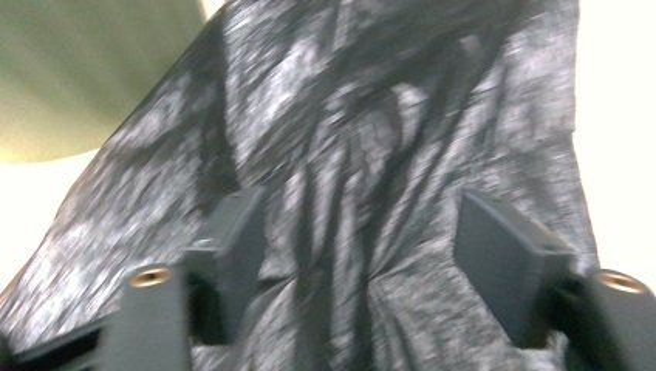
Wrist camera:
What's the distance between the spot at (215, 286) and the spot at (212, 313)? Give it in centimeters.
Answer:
0.6 cm
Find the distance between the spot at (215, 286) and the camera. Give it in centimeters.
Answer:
6.6 cm
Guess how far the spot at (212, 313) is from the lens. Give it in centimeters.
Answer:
6.8 cm
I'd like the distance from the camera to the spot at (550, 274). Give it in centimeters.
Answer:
6.3 cm
